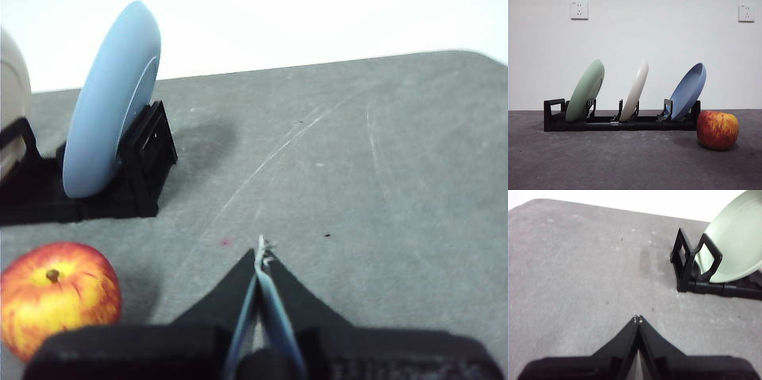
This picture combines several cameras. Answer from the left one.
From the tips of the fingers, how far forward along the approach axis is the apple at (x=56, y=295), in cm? 5.1 cm
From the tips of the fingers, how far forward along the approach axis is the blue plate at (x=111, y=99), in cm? 16.6 cm
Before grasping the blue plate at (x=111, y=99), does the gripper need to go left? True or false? true
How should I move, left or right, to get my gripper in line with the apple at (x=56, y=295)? left
